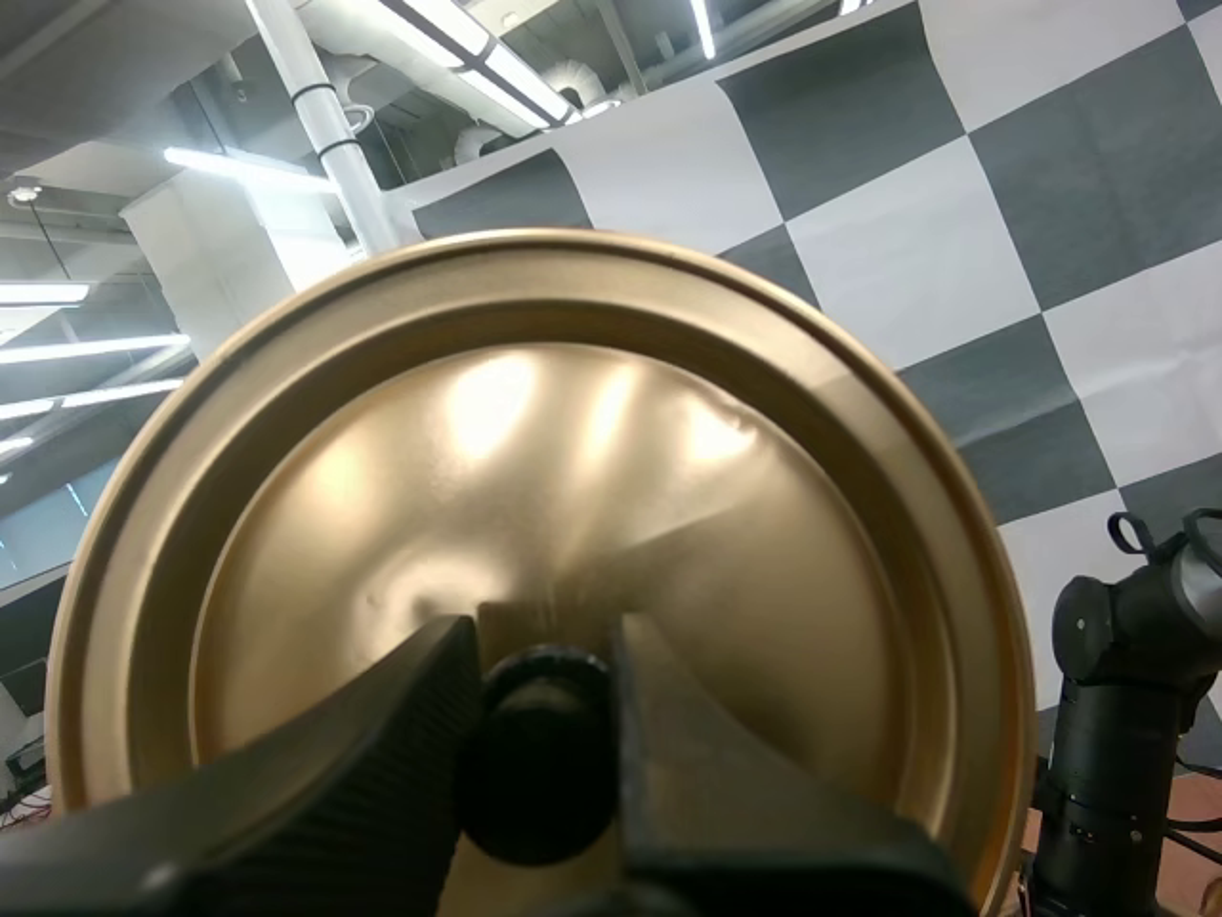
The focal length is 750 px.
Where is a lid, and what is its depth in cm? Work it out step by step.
Location: (545, 434)
Edges: (106, 496), (1015, 596)
Span in the image = sqrt((1015 - 106)^2 + (596 - 496)^2) = 914 px
Physical span ≈ 17.6 cm
Depth = focal length * physical span / span in the image = 750 * 17.6 / 914 = 14.4 cm
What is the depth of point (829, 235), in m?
0.636
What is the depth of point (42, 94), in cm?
282.8
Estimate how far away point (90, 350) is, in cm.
471.6
